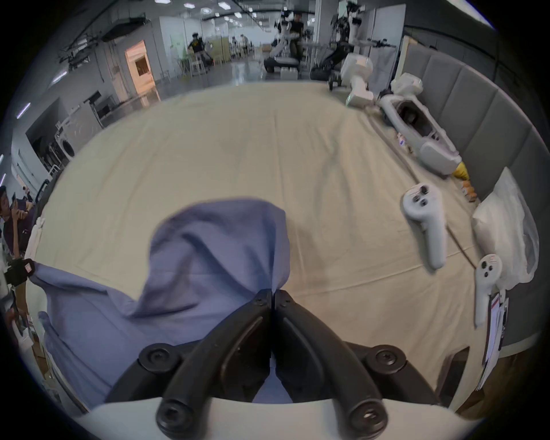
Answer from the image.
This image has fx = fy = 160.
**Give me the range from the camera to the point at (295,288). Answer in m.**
Roughly 0.154 m.

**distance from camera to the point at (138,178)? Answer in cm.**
Roughly 23.4 cm.

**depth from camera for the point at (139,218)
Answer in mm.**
Roughly 190 mm.

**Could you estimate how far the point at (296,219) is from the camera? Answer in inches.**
Roughly 7.5 in.

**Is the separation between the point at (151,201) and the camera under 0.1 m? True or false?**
False.

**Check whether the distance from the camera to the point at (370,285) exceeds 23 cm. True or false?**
False.

